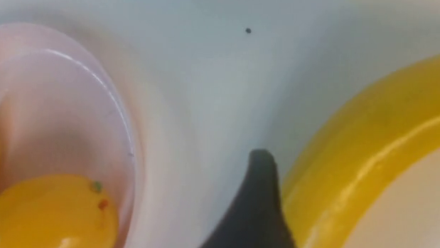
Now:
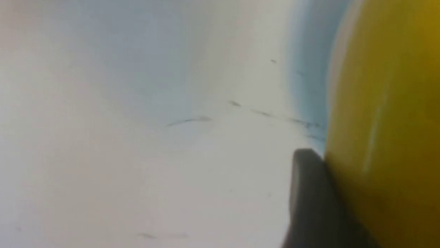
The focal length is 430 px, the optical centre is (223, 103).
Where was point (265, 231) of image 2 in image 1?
out of view
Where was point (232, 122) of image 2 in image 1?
out of view
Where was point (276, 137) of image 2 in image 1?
out of view
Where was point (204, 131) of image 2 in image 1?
out of view
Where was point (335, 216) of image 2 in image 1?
on the gripper
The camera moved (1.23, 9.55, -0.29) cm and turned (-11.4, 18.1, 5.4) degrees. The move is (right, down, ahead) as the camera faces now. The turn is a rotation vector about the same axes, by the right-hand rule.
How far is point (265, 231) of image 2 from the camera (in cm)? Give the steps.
Match in image 1: out of view, so can't triangulate
Depth ≈ 25.2 cm
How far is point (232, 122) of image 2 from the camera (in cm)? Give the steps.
Match in image 1: out of view, so can't triangulate
Depth ≈ 24.5 cm
